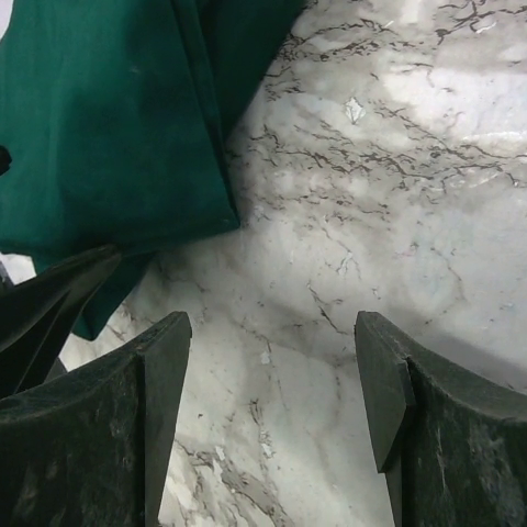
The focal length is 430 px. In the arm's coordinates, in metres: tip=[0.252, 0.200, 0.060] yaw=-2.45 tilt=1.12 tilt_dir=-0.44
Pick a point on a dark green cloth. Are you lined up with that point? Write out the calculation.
Dark green cloth: pixel (115, 99)
Where the gripper would land if lowered vertically: (347, 313)
Error right in the image: about -0.063 m
Error up in the image: about 0.089 m
Image right, in the arm's axes = (cos(yaw), sin(yaw)) = (cos(-2.45), sin(-2.45)) = (-0.770, -0.638)
Image up, in the arm's axes = (-sin(yaw), cos(yaw)) = (0.638, -0.770)
Move = error right * image right + error up * image up = -0.063 * (-0.770, -0.638) + 0.089 * (0.638, -0.770) = (0.105, -0.028) m
Goal = tip + move = (0.252, 0.200) + (0.105, -0.028) = (0.357, 0.172) m
Length of the move = sqrt(0.105^2 + (-0.028)^2) = 0.109 m
Lined up (within 0.02 m)? 0.109 >= 0.02, so no
